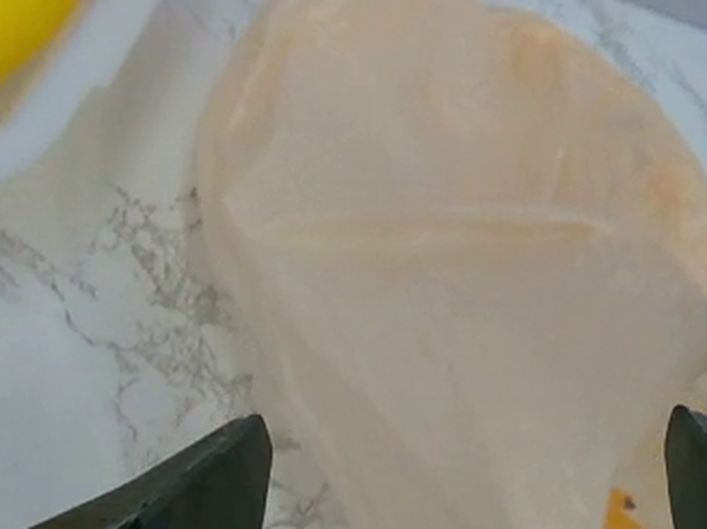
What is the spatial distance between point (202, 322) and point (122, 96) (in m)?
0.117

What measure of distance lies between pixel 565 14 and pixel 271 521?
447 mm

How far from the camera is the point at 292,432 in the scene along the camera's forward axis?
1.170ft

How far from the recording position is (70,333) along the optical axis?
1.112 ft

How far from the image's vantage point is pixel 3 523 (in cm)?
29.4

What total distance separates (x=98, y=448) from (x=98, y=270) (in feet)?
0.246

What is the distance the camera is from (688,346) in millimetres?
309

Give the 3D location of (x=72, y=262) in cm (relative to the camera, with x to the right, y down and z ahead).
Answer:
(-11.0, 0.0, 35.5)

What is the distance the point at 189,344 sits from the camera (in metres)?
0.357

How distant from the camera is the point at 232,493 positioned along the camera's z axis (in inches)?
5.37

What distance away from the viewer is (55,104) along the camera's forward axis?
0.860 feet

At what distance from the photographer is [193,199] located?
39.5cm

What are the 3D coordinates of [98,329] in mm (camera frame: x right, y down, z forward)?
(-98, 26, 344)

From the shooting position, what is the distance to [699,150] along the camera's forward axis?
607 mm

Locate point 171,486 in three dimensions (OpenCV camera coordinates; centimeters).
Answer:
(-2.4, 3.0, 11.5)
